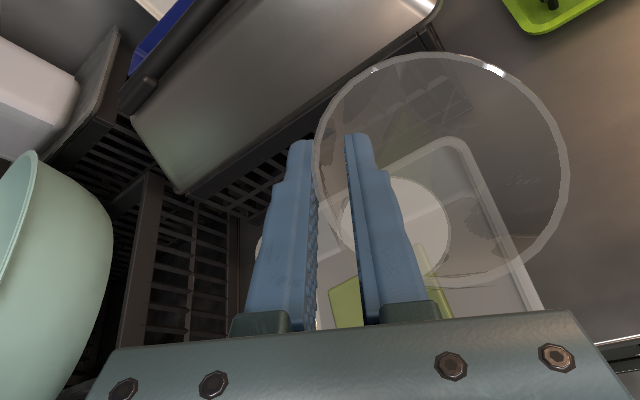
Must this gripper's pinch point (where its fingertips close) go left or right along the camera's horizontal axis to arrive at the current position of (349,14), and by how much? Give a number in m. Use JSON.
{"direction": "right", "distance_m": 0.022}

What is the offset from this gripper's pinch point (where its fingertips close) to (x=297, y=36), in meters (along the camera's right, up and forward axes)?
(-0.027, 0.136, 0.182)

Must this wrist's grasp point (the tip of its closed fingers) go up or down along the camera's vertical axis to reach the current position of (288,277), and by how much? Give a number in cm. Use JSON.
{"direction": "down", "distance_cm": 4.1}

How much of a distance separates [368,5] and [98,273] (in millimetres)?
432

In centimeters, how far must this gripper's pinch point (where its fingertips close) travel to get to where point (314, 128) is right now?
25.3

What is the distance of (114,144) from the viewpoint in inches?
32.83

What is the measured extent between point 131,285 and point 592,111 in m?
0.52

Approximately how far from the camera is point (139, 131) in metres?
0.45

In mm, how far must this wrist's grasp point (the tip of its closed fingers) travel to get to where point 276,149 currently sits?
277

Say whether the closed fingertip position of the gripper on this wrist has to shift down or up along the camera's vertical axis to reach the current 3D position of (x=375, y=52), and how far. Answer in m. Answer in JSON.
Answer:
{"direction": "up", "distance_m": 0.121}

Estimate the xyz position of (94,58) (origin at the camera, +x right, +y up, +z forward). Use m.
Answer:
(-0.411, 0.258, 0.661)

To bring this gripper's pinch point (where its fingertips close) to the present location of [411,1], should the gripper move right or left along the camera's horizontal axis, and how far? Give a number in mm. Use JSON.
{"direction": "right", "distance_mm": 75}

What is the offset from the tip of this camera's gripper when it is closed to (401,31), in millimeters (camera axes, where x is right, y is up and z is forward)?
(70, 134, 167)

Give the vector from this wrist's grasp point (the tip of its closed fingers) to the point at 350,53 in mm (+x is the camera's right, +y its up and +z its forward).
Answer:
(25, 121, 186)

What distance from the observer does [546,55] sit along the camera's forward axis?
0.39m

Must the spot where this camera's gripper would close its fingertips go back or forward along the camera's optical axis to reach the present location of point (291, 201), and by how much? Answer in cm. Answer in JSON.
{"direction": "back", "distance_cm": 4.8}

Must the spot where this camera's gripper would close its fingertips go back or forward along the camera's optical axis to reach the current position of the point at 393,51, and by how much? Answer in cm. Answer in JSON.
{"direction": "forward", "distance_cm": 17.4}

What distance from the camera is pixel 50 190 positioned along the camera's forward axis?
440 millimetres

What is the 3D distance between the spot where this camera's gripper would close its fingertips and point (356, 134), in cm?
1.6

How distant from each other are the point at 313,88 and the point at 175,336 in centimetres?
47.8
